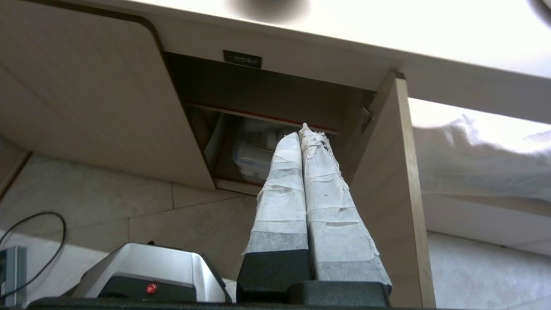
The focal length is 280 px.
(1) Tell me the distance from the viewpoint to the red-edged shelf at (276, 117).
1: 33.7 in
2: 15.8 in
Solution: 1
(2) So how far away from us is the surface at (495, 182) in this picture?
1: 71.7 in
2: 32.6 in
Solution: 2
(3) Distance from the surface at (495, 182) to the tiled floor at (106, 203)?
1: 98.1 in
2: 284.0 in
3: 57.6 in
4: 166.9 in
Solution: 3
(4) What is the Euclidean distance between the red-edged shelf at (276, 117) and the red button at (151, 288)?
1: 25.7 in
2: 53.7 in
Solution: 1
(5) Tell me: the tiled floor at (106, 203) or the red button at (151, 288), which is nearer the camera?
1: the red button
2: the tiled floor
Solution: 1
